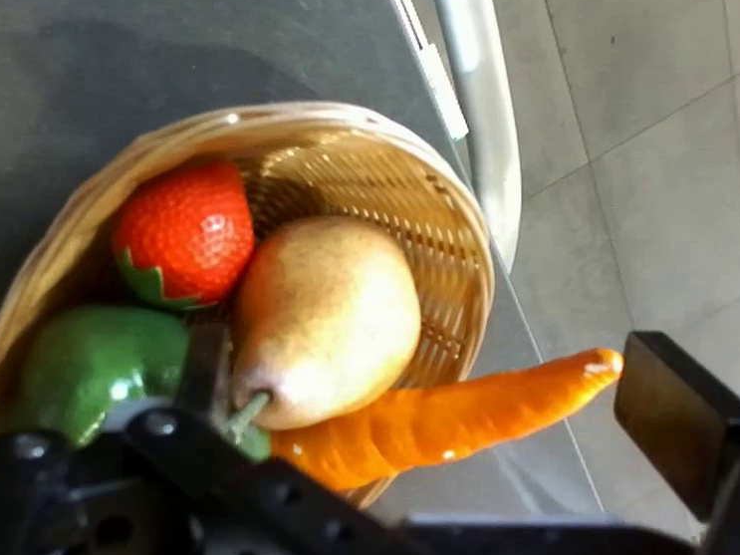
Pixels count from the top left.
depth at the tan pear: 20.8 centimeters
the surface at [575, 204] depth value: 153.0 centimeters
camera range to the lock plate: lock plate not found
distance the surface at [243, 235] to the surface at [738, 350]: 206.1 centimeters
